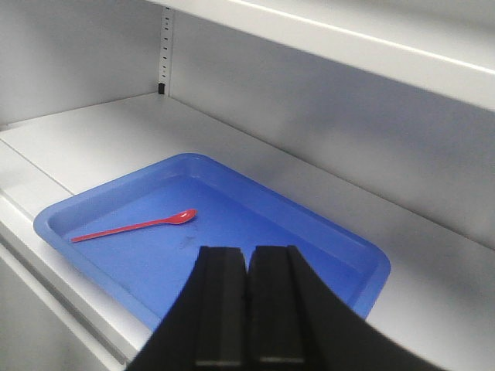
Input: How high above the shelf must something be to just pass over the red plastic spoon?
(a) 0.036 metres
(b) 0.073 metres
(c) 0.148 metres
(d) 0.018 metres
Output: d
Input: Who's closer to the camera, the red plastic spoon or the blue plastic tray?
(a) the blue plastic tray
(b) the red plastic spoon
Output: a
